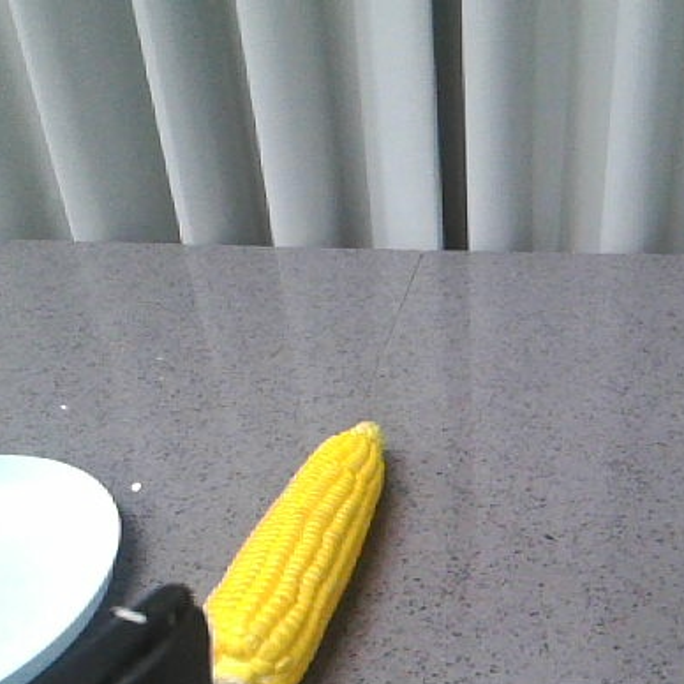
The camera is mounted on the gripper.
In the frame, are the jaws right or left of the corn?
right
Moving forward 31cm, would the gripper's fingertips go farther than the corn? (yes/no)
yes
